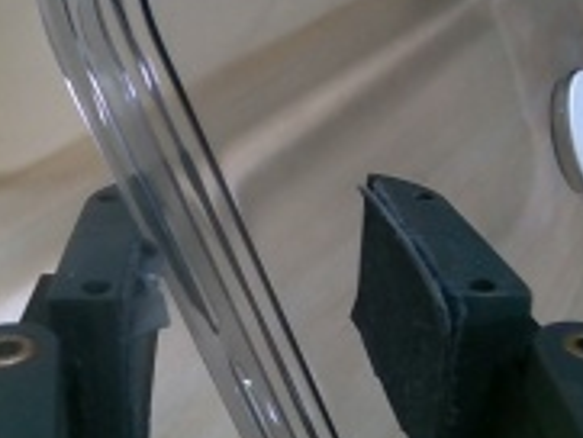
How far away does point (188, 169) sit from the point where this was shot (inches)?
3.4in
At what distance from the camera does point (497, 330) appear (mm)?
77mm
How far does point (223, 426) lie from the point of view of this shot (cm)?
16.7cm
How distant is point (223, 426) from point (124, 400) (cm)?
9.6cm
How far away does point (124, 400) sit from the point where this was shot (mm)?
76mm
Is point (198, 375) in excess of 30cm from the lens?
No
